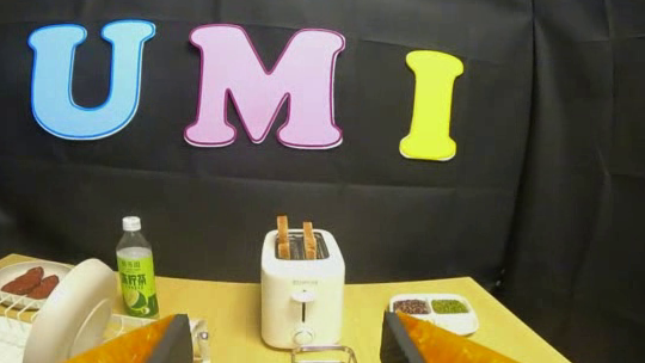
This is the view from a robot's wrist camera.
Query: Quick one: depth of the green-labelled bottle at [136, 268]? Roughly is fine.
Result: 559 mm
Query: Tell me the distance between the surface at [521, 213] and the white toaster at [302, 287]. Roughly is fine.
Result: 802 mm
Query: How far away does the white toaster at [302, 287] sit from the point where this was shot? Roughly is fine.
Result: 525 mm
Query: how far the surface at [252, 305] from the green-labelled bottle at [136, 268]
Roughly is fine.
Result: 253 mm
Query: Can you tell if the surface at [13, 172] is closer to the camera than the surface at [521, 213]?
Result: yes
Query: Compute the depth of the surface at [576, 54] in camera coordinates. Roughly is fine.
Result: 859 mm
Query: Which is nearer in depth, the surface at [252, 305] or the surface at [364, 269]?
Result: the surface at [252, 305]
